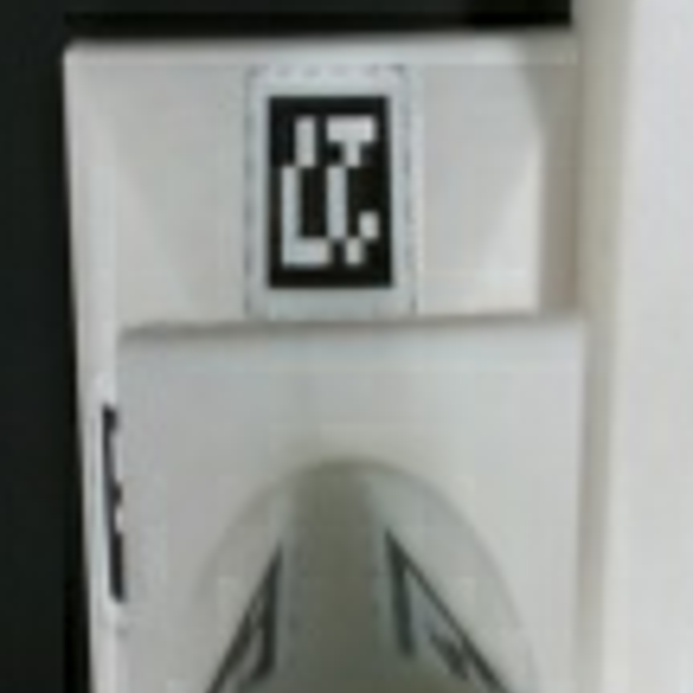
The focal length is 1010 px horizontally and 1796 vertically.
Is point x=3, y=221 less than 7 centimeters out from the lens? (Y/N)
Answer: N.
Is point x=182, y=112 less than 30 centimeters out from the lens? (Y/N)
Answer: Y.
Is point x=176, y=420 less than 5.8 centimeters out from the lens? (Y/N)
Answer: N.
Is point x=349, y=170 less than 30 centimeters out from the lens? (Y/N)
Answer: Y.
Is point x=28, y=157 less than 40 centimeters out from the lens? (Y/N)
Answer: Y.
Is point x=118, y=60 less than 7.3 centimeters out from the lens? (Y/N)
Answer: N.
